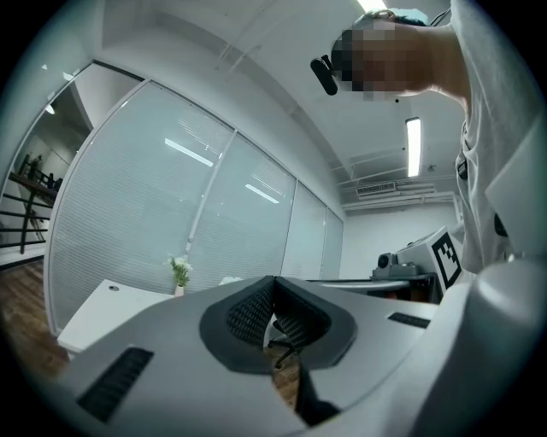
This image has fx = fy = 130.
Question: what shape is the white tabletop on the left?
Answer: it looks like a rectangle, skewed a bit by the wide lens.

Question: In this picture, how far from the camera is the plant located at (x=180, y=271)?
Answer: About 0.67 meters from the camera.

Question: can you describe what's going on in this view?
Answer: it's a fisheye view of an office-like room with glass partitions covered by blinds and strip lights on the ceiling. a person with a blurred face, wearing some headgear, leans in at the upper right. dark gripper fingers sit in the lower middle, with a white table and a small plant behind them.

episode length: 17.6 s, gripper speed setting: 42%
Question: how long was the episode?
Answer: the episode was 17.6 s long.

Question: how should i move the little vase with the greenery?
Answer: hold the vase gently, keep it upright

